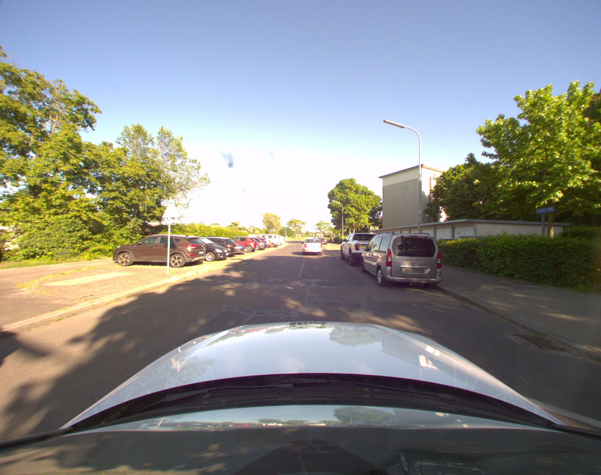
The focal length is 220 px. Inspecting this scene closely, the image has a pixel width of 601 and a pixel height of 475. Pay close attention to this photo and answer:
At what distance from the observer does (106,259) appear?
43.8ft

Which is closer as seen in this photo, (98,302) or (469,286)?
(98,302)

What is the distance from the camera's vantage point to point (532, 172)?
991 centimetres

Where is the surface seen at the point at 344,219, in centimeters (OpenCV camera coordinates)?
(887, -358, 5033)

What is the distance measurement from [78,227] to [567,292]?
20.2 metres

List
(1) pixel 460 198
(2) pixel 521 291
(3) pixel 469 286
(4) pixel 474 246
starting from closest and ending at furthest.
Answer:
(2) pixel 521 291, (3) pixel 469 286, (4) pixel 474 246, (1) pixel 460 198

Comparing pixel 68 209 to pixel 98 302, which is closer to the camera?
pixel 98 302

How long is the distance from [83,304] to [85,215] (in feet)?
32.7

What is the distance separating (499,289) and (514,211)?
7.23m

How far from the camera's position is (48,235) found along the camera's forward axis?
11061mm

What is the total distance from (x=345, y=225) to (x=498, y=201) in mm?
38798

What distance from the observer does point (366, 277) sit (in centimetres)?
898

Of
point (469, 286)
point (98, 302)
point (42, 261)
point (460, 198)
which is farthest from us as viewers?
point (460, 198)

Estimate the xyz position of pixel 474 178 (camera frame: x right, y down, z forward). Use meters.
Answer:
(8.19, -2.75, 10.85)

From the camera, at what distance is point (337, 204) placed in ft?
155

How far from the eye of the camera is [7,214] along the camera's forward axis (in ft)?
38.3

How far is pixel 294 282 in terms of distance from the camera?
778 centimetres

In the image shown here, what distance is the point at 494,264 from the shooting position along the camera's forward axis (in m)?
8.45

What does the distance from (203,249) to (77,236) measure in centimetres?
675

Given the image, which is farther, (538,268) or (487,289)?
(538,268)

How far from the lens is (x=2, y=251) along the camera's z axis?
11.6 meters

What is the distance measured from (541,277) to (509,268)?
0.99 meters

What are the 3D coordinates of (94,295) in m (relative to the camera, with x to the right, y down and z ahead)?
(-5.24, 1.46, 5.60)
